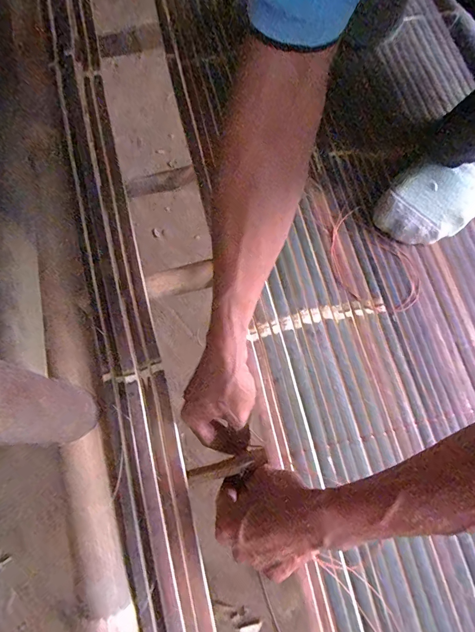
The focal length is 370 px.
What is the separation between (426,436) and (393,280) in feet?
0.594

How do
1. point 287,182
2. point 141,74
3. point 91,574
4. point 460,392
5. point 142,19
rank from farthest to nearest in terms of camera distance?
point 141,74
point 142,19
point 460,392
point 91,574
point 287,182

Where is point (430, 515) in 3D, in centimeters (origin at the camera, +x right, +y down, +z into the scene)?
(13.2, 13.7, 25.5)

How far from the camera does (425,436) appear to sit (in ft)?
1.311

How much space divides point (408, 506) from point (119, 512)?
0.280 metres

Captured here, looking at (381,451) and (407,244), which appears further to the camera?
(407,244)

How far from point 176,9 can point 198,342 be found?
54.1 centimetres

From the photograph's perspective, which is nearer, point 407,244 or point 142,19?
point 407,244

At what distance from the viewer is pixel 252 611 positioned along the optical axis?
25.12 inches

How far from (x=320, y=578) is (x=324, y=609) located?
26 millimetres

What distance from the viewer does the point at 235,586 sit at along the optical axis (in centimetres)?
64.2

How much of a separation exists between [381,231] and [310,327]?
153 millimetres

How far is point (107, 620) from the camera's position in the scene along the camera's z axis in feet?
1.122

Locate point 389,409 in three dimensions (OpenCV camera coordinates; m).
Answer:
(0.167, 0.103, 0.410)

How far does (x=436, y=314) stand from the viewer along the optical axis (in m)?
0.441

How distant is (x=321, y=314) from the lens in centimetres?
43.6

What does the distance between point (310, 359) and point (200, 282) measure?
0.161 m

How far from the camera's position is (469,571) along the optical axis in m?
0.369

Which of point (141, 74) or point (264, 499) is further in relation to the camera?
point (141, 74)

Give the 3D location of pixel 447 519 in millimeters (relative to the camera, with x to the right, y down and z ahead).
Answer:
(141, 138, 251)

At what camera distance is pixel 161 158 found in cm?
89.6

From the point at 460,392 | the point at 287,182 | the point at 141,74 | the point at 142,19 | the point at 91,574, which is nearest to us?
the point at 287,182

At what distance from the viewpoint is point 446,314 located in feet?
1.453
